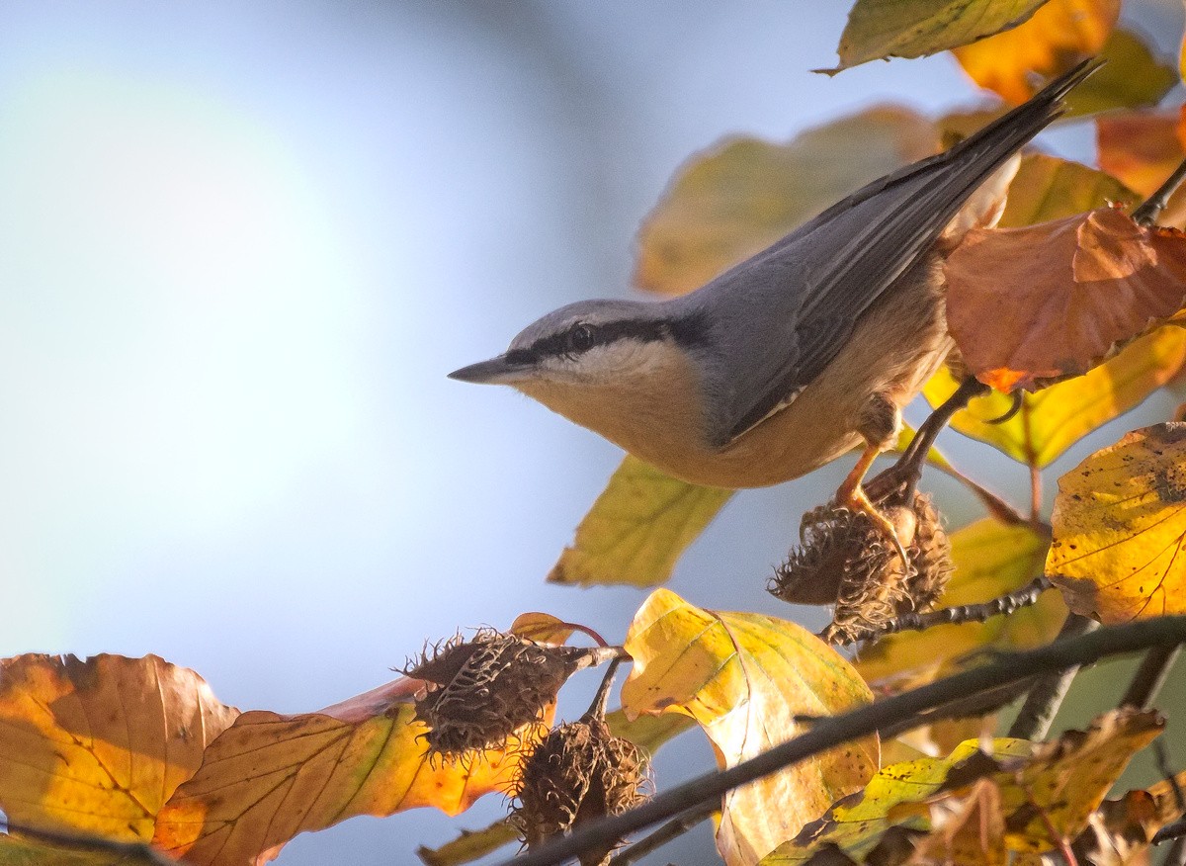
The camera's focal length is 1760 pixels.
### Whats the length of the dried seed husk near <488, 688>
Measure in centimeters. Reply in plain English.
I make the dried seed husk near <488, 688> about 2.7 cm.

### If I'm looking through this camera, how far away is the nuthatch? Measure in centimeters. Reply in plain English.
32.5 cm, roughly.

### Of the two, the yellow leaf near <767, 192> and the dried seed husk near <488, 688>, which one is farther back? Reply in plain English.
The yellow leaf, I'd say.

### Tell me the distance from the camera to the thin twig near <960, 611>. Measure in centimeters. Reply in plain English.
About 27.1 cm.

